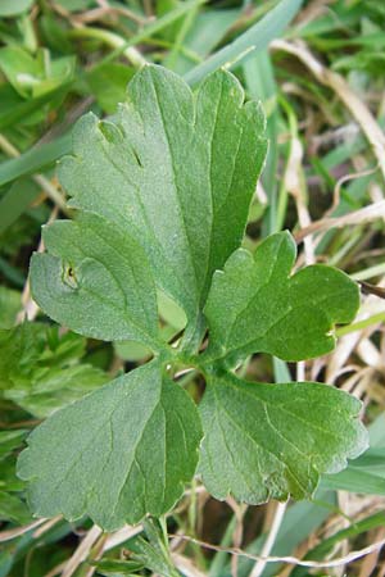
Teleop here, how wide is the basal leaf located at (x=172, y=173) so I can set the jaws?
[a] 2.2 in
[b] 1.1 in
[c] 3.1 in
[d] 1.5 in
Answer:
b
